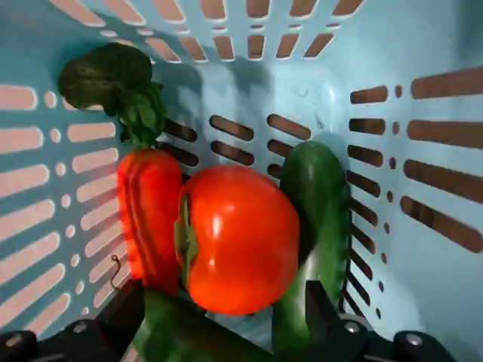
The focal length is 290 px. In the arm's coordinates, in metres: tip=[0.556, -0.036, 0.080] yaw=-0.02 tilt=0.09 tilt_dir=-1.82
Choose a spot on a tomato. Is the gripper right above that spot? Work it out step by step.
Tomato: pixel (240, 237)
Where the gripper would land: (226, 284)
Offset right in the picture: about 0.007 m
Offset up in the picture: about 0.027 m
Picture right, in the arm's axes = (cos(yaw), sin(yaw)) = (cos(-0.02), sin(-0.02)) = (1.000, -0.020)
Picture up, in the arm's axes = (-sin(yaw), cos(yaw)) = (0.020, 1.000)
Move = offset right * picture right + offset up * picture up = 0.007 * (1.000, -0.020) + 0.027 * (0.020, 1.000) = (0.008, 0.027) m
New position = tip + move = (0.556, -0.036) + (0.008, 0.027) = (0.564, -0.009) m
Distance to move = sqrt(0.008^2 + 0.027^2) = 0.028 m
Lined up (within 0.02 m)? 0.028 >= 0.02, so no
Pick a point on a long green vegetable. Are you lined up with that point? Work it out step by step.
Long green vegetable: pixel (315, 225)
Where the gripper would land: (226, 284)
Offset right in the picture: about 0.054 m
Offset up in the picture: about 0.021 m
Picture right, in the arm's axes = (cos(yaw), sin(yaw)) = (cos(-0.02), sin(-0.02)) = (1.000, -0.020)
Picture up, in the arm's axes = (-sin(yaw), cos(yaw)) = (0.020, 1.000)
Move = offset right * picture right + offset up * picture up = 0.054 * (1.000, -0.020) + 0.021 * (0.020, 1.000) = (0.054, 0.020) m
New position = tip + move = (0.556, -0.036) + (0.054, 0.020) = (0.610, -0.016) m
Distance to move = sqrt(0.054^2 + 0.020^2) = 0.058 m
Lined up (within 0.02 m)? 0.058 >= 0.02, so no
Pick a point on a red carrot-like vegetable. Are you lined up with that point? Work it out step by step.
Red carrot-like vegetable: pixel (149, 219)
Where the gripper would land: (226, 284)
Offset right in the picture: about -0.052 m
Offset up in the picture: about 0.025 m
Picture right, in the arm's axes = (cos(yaw), sin(yaw)) = (cos(-0.02), sin(-0.02)) = (1.000, -0.020)
Picture up, in the arm's axes = (-sin(yaw), cos(yaw)) = (0.020, 1.000)
Move = offset right * picture right + offset up * picture up = -0.052 * (1.000, -0.020) + 0.025 * (0.020, 1.000) = (-0.051, 0.026) m
New position = tip + move = (0.556, -0.036) + (-0.051, 0.026) = (0.505, -0.010) m
Distance to move = sqrt((-0.051)^2 + 0.026^2) = 0.057 m
Lined up (within 0.02 m)? 0.057 >= 0.02, so no
